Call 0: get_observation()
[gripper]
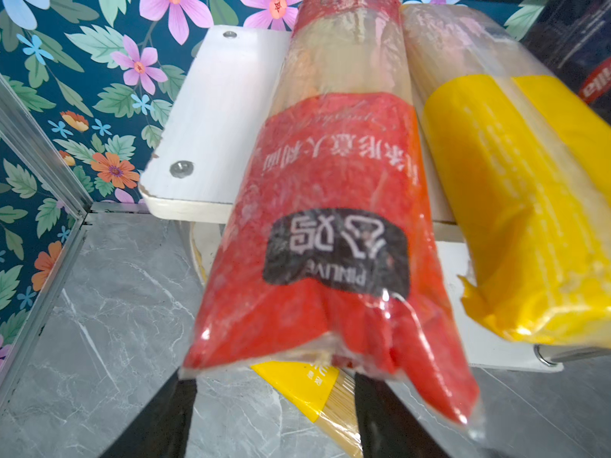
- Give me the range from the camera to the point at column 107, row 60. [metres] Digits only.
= 0.328
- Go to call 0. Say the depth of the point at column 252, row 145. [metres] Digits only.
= 0.141
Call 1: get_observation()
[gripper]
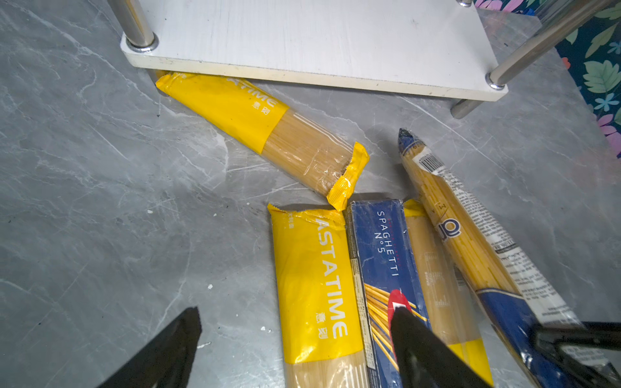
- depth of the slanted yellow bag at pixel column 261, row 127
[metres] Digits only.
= 0.262
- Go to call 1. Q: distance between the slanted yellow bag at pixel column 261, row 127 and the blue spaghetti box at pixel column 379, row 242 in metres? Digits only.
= 0.184
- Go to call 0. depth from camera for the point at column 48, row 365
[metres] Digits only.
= 0.341
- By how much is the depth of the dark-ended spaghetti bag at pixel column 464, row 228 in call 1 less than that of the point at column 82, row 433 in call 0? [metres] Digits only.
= 0.088
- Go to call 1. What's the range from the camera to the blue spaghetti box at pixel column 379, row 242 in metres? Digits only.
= 0.241
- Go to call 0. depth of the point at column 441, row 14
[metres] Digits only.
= 0.213
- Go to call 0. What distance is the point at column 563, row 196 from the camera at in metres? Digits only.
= 0.102
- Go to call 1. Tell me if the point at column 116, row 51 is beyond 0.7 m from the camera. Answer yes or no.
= No
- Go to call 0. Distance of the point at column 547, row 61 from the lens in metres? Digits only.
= 0.199
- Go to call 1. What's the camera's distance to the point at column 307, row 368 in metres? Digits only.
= 0.204
